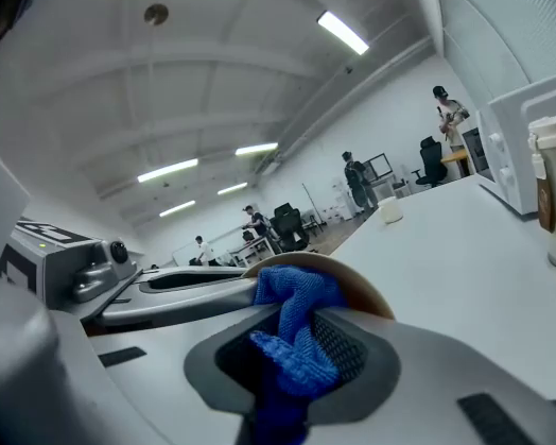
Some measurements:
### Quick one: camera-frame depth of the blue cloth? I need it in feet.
0.3 feet

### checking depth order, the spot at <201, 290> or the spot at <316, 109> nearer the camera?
The spot at <201, 290>

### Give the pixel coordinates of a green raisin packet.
No green raisin packet in this image

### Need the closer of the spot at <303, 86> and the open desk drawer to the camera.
Can't see any open desk drawer

